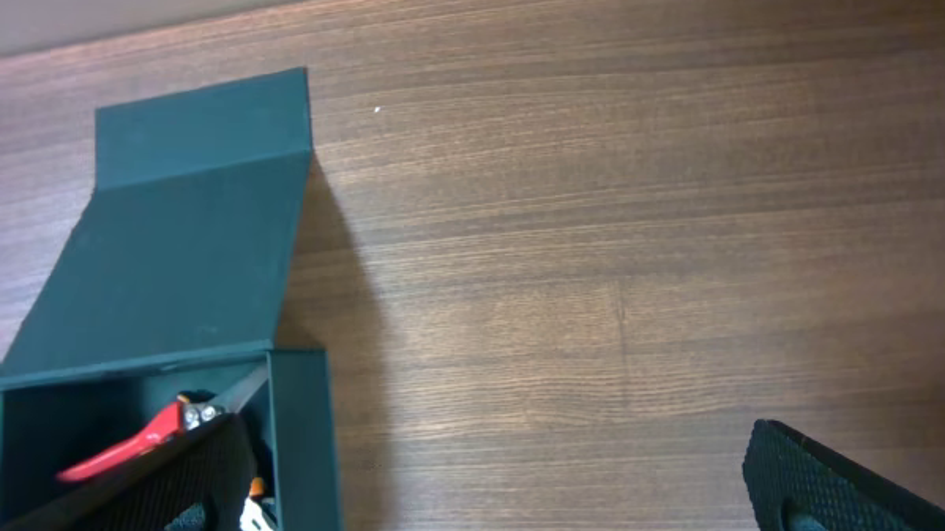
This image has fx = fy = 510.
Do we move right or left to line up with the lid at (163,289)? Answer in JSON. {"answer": "left"}
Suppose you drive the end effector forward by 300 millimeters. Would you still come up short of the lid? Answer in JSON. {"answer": false}
